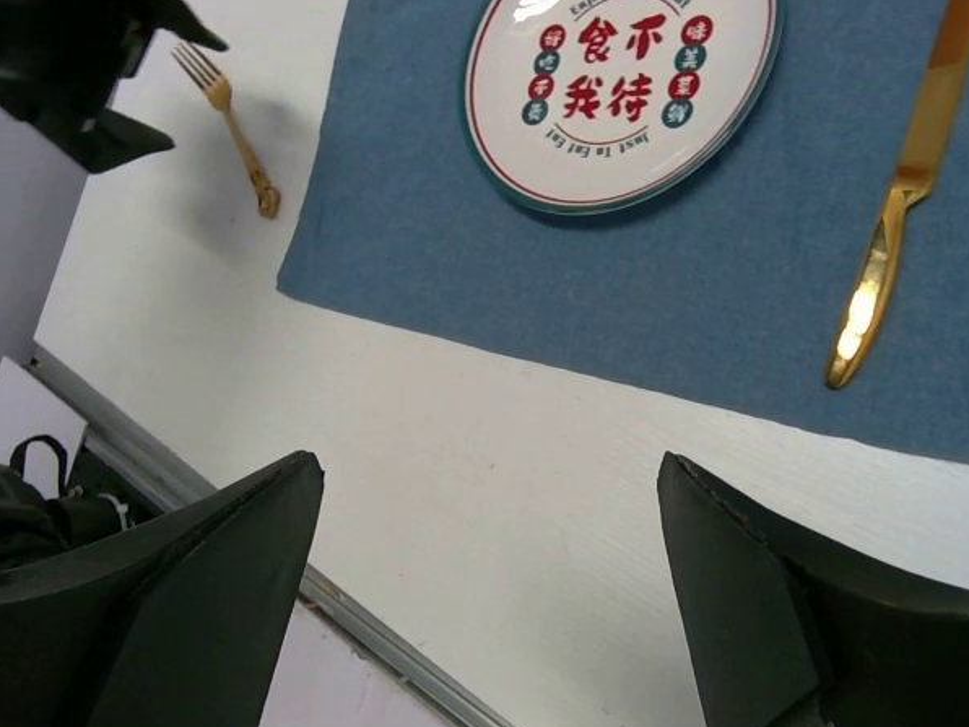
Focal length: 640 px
<question>Current distance from fingertips to the plate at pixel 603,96 in centimeters? Answer in a sentence.</question>
<answer>That's about 32.0 centimetres.</answer>
<question>Give me the depth of the cloth at pixel 704,295. Answer in centimeters. Tell me briefly.</question>
<answer>Around 35.3 centimetres.</answer>
<question>If the end effector travels 10 centimetres straight along where it's pointed, does it stop short of the gold knife? Yes or no?</question>
<answer>Yes</answer>
<question>how much to nudge the hand left or right for the cloth at pixel 704,295
Answer in centimeters. Answer in a sentence.</question>
<answer>That's 11.0 centimetres right.</answer>
<question>How should I move, left or right, to get my gripper in line with the gold knife? Answer in a sentence.</question>
<answer>I'd say right.</answer>
